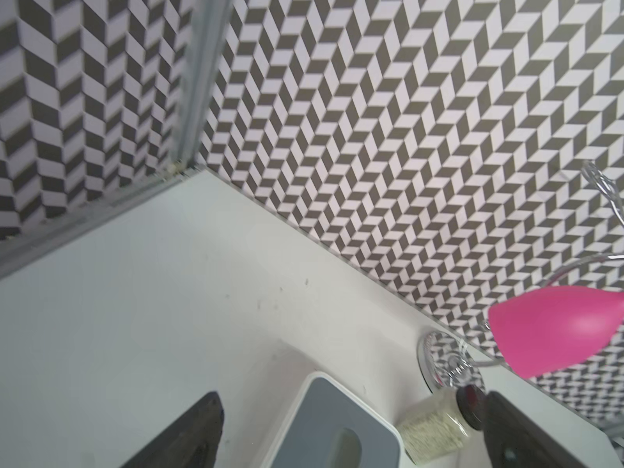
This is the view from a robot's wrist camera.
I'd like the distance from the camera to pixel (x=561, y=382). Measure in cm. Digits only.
54.9
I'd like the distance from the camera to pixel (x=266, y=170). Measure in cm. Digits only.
50.0
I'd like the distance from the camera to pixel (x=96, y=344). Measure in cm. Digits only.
26.6
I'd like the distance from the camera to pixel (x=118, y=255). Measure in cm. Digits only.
33.7
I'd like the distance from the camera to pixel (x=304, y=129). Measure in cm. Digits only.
44.6
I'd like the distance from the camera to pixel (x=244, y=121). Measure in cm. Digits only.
46.6
